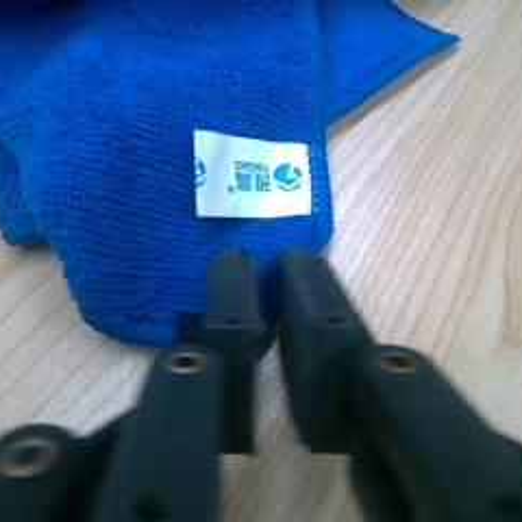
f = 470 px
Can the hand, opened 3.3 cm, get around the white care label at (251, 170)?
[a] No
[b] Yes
[b] Yes
